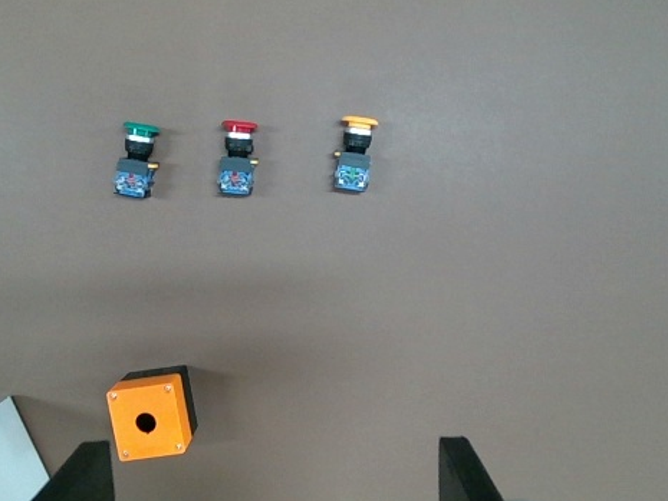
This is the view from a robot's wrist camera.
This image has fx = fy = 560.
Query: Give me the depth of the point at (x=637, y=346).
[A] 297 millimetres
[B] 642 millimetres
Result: [B] 642 millimetres
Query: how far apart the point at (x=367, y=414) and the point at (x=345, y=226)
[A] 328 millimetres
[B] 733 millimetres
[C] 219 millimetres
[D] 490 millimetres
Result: [C] 219 millimetres
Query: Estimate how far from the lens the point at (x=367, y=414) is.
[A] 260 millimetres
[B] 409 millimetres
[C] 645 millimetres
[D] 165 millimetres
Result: [C] 645 millimetres
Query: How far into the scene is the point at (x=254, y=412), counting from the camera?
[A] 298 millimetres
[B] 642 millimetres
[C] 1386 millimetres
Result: [B] 642 millimetres
